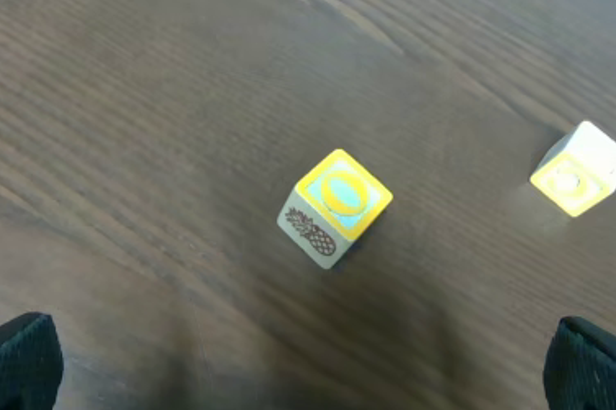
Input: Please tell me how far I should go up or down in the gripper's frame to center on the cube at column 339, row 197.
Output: Down 1.1in.
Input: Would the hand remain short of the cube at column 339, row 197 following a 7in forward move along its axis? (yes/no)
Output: No.
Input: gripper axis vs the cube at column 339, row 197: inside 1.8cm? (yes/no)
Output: No.
